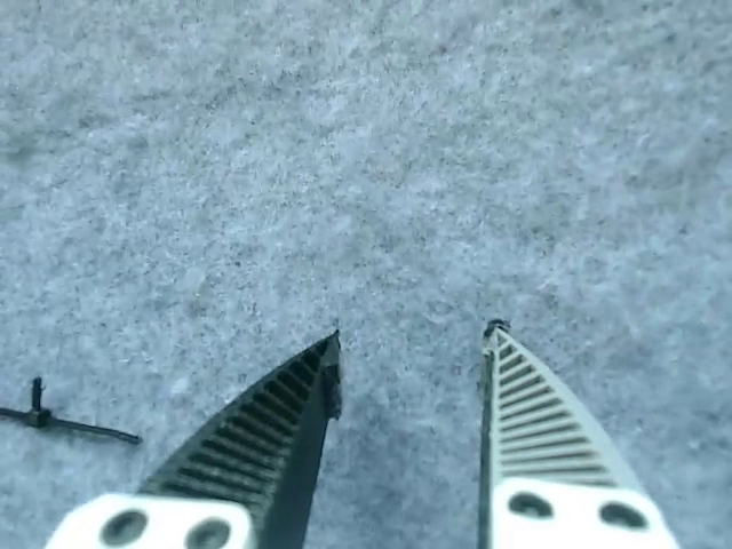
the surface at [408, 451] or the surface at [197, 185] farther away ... surface at [197, 185]
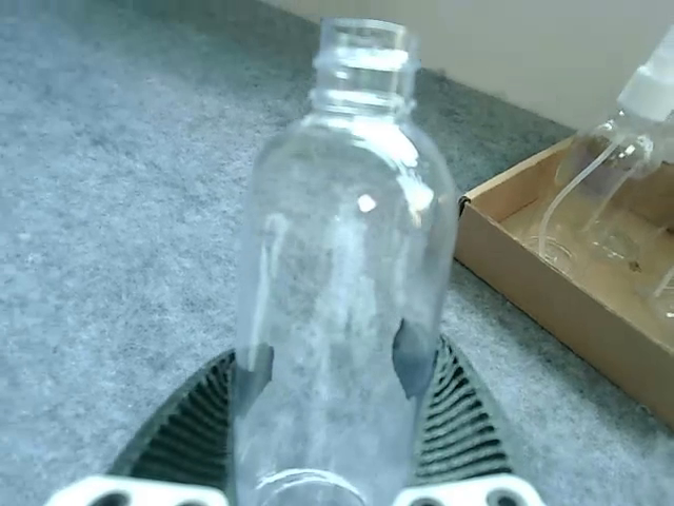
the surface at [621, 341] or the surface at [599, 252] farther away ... surface at [599, 252]
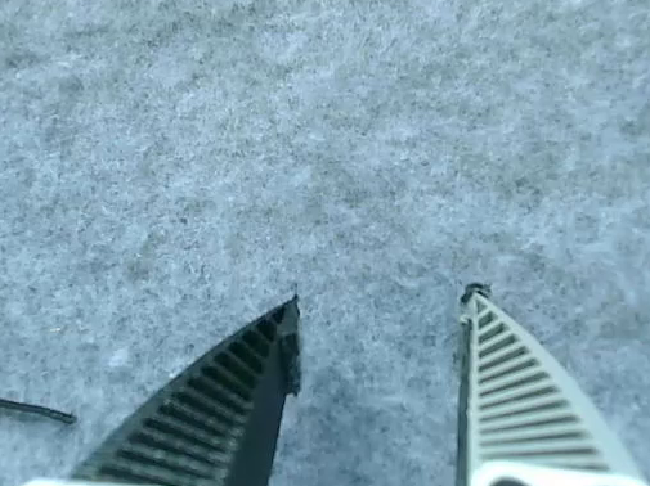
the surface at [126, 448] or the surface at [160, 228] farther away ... surface at [160, 228]
